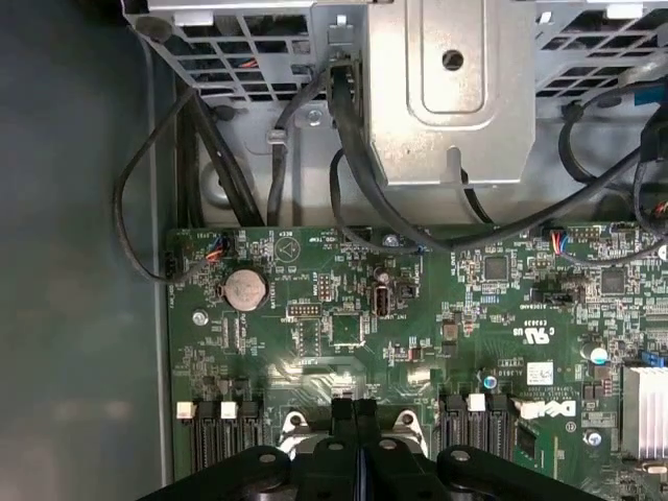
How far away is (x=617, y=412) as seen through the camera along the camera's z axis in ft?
0.673

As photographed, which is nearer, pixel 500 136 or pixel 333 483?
pixel 333 483

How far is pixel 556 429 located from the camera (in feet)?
0.676

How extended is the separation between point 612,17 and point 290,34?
10.1 cm

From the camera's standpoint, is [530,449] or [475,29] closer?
[475,29]

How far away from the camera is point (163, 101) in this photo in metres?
0.199

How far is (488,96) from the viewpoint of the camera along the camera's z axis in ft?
0.391

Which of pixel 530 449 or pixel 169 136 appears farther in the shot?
pixel 169 136

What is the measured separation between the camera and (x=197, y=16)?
4.89 inches

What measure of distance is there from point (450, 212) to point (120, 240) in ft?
0.507

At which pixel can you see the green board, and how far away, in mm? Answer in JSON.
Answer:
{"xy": [314, 360], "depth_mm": 206}

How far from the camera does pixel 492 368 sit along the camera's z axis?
205 millimetres

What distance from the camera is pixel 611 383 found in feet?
0.667

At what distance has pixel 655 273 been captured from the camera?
0.663ft

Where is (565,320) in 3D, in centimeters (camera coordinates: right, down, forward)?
(11.6, 3.3, 20.3)

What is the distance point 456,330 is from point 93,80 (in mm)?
185

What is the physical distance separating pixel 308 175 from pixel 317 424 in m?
0.126

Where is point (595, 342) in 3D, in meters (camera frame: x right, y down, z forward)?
(0.131, 0.044, 0.204)
